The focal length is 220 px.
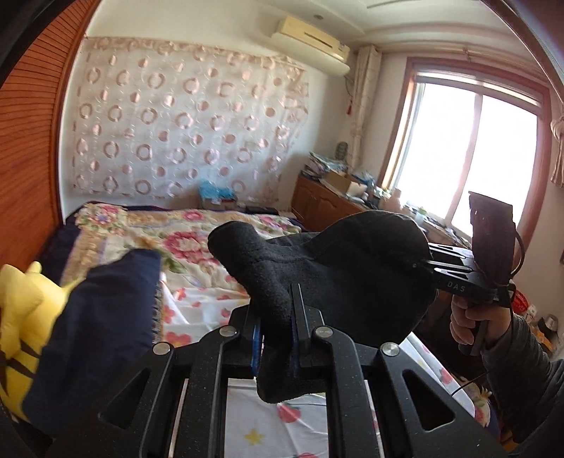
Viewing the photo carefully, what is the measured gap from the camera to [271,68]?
5.109ft

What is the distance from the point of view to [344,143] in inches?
83.67

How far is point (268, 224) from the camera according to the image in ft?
4.633

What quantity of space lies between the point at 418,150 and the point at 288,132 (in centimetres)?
126.0

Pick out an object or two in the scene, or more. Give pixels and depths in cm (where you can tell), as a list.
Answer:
- bed cover (183, 243): 95.9 cm
- toy (21, 310)
- garment (353, 268): 15.8 cm
- curtain (183, 120): 152.3 cm

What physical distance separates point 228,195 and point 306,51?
1.564 meters

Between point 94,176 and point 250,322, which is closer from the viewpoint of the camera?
point 250,322

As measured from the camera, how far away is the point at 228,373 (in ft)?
0.203

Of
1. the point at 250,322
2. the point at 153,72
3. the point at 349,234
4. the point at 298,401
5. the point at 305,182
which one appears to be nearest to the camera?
the point at 250,322

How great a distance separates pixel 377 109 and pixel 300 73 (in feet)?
2.782

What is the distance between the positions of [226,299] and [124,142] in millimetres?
1647

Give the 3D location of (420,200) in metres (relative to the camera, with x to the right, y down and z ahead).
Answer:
(1.257, -0.328, 1.592)

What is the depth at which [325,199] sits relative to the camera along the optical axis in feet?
6.343

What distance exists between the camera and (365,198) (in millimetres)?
1803

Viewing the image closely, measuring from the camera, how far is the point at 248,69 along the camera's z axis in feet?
4.905

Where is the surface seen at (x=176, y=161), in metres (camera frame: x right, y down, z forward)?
(-0.872, -0.664, 1.679)

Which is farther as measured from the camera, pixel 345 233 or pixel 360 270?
pixel 345 233

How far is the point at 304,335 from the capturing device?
0.072 m
